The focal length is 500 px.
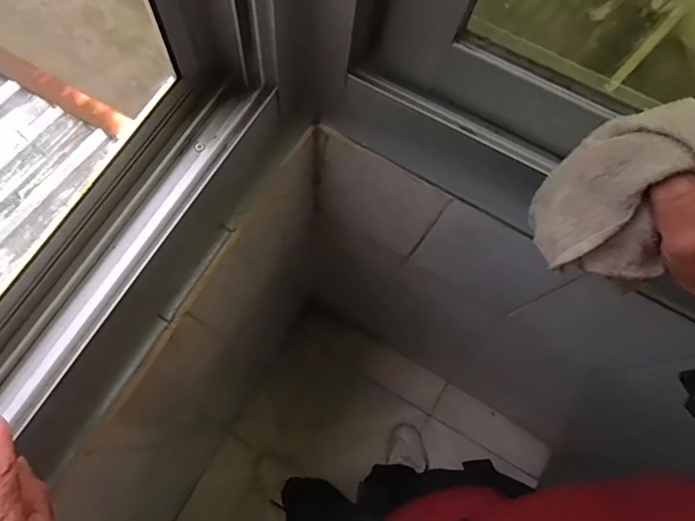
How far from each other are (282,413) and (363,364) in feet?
0.80

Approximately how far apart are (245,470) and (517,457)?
69.1cm

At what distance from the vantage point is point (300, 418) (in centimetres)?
127.3

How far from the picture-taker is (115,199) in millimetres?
466

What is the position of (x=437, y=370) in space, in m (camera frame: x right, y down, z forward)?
(0.231, 0.291, 1.333)

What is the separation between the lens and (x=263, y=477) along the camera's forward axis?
4.089 feet

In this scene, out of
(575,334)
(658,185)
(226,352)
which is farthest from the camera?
(226,352)

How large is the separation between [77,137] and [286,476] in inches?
68.07

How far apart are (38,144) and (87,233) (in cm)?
196.7

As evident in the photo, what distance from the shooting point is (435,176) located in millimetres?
511

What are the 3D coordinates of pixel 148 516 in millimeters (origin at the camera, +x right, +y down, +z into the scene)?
(-480, 616, 1146)

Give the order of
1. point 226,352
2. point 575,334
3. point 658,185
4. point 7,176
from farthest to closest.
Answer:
point 7,176
point 226,352
point 575,334
point 658,185

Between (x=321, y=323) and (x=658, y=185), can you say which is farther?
(x=321, y=323)

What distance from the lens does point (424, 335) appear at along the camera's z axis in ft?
4.33

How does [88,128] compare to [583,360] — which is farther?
[88,128]

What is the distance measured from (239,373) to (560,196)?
1.04 metres

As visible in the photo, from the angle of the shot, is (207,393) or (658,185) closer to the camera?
(658,185)

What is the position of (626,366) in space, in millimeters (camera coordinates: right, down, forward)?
(445, 171, 846)

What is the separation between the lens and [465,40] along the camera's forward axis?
17.30 inches

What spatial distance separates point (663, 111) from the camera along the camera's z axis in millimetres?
300

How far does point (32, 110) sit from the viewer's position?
2.11 metres

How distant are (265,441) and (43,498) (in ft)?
3.18

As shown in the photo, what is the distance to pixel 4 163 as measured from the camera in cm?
197.3
